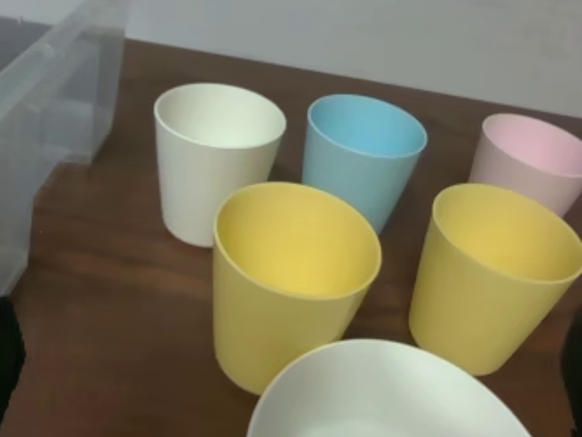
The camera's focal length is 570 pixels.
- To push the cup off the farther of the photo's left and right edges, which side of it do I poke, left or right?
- right
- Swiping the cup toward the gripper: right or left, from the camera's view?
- left
